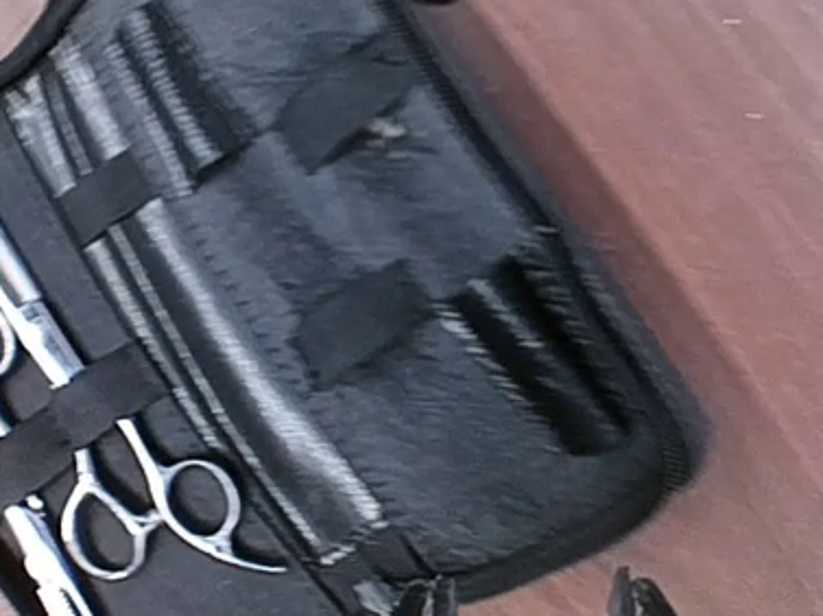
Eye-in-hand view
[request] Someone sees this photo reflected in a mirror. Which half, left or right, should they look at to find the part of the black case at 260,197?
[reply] Right
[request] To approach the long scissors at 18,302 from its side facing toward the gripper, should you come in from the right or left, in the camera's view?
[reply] Right
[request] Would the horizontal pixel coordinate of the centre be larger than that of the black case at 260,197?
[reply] Yes
